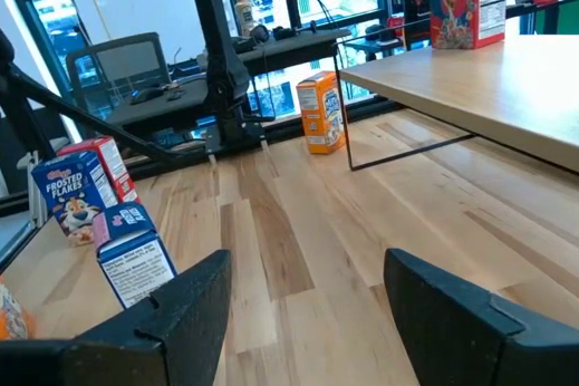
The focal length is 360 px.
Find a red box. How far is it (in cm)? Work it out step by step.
Position in the image: (467, 21)
Edges: (431, 24), (504, 24)
Size in pixels = 504 − 431 = 73 px
Real size ≈ 7.9 cm
Distance = focal length × real size / size in pixels = 360 × 7.9 / 73 = 39.0 cm
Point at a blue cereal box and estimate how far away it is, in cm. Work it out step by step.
Position in the image: (133, 258)
Edges: (100, 266), (158, 238)
Size in pixels = √((158 − 100)² + (266 − 238)²) = 64 px
Real size ≈ 3.9 cm
Distance = focal length × real size / size in pixels = 360 × 3.9 / 64 = 21.9 cm
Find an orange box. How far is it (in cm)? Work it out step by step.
Position in the image: (317, 89)
Edges: (315, 75), (329, 153)
Size in pixels = √((329 − 315)² + (153 − 75)²) = 79 px
Real size ≈ 12.9 cm
Distance = focal length × real size / size in pixels = 360 × 12.9 / 79 = 58.8 cm
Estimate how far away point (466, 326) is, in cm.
6.6
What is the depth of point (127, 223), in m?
0.25
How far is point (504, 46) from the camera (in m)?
0.38
